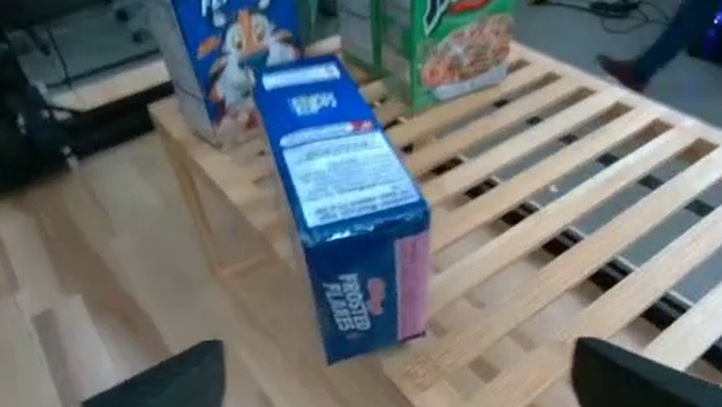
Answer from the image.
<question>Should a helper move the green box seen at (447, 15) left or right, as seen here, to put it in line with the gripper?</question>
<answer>left</answer>
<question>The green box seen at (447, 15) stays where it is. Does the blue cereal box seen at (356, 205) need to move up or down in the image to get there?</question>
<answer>up</answer>
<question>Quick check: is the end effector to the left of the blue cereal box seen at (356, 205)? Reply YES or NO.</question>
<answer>NO</answer>
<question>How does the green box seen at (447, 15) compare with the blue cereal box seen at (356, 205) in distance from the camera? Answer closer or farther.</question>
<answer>farther</answer>
